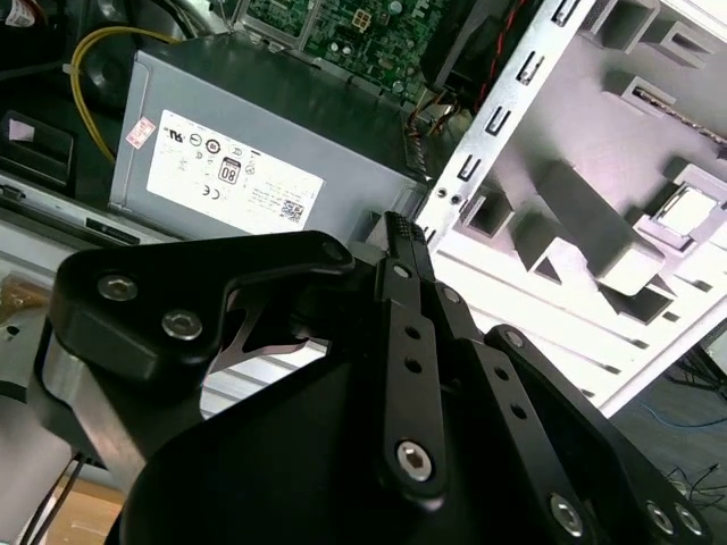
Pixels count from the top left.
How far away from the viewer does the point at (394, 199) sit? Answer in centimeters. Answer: Approx. 21.5 cm.
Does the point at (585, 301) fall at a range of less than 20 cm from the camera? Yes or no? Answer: No.
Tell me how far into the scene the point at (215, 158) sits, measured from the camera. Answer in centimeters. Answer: Approx. 21.0 cm.
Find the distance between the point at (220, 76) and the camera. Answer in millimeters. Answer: Approx. 208 mm.
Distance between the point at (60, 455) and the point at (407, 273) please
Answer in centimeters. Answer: Approx. 43.8 cm.
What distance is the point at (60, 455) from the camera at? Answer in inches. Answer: Approx. 16.0 in.
